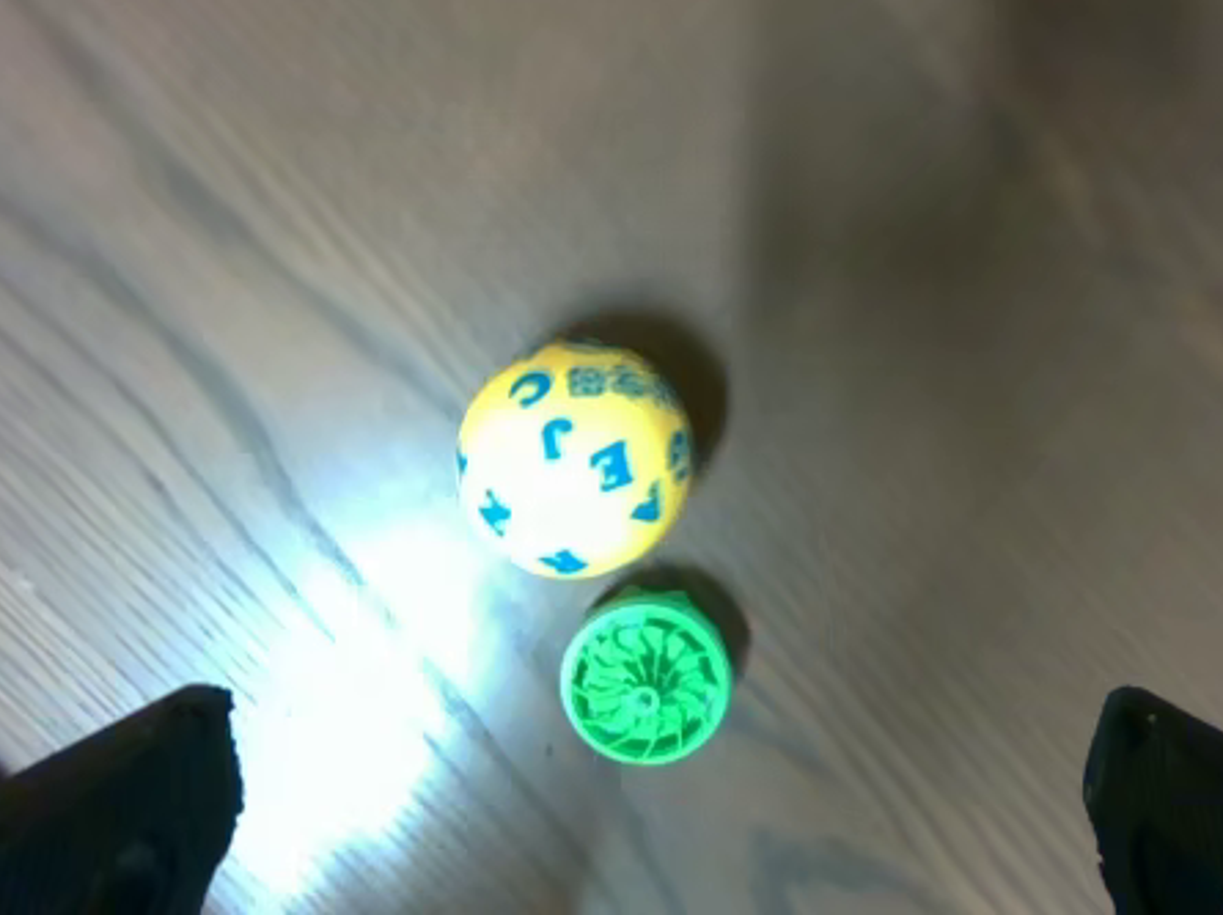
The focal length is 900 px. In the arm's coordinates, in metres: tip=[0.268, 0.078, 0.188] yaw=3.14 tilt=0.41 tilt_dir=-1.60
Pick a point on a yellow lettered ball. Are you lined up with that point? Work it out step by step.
Yellow lettered ball: pixel (573, 432)
Going straight down, the gripper lands at: (640, 526)
Gap right in the image ≈ -0.018 m
Gap up in the image ≈ 0.025 m
Image right, in the arm's axes = (cos(yaw), sin(yaw)) = (cos(3.14), sin(3.14)) = (-1.000, 0.002)
Image up, in the arm's axes = (-sin(yaw), cos(yaw)) = (-0.002, -1.000)
Move = gap right × image right + gap up × image up = -0.018 × (-1.000, 0.002) + 0.025 × (-0.002, -1.000) = (0.018, -0.025) m
Target = tip + move = (0.268, 0.078) + (0.018, -0.025) = (0.286, 0.053) m
Length of the move = √(0.018² + (-0.025)²) = 0.031 m
Lined up (within 0.02 m)? 0.031 ≥ 0.02, so no
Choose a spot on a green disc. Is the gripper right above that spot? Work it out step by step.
Green disc: pixel (647, 682)
Going straight down, the gripper lands at: (640, 526)
Gap right in the image ≈ 0.002 m
Gap up in the image ≈ -0.053 m
Image right, in the arm's axes = (cos(yaw), sin(yaw)) = (cos(3.14), sin(3.14)) = (-1.000, 0.002)
Image up, in the arm's axes = (-sin(yaw), cos(yaw)) = (-0.002, -1.000)
Move = gap right × image right + gap up × image up = 0.002 × (-1.000, 0.002) + (-0.053) × (-0.002, -1.000) = (-0.002, 0.053) m
Target = tip + move = (0.268, 0.078) + (-0.002, 0.053) = (0.266, 0.131) m
Length of the move = √((-0.002)² + 0.053²) = 0.053 m
Lined up (within 0.02 m)? 0.053 ≥ 0.02, so no
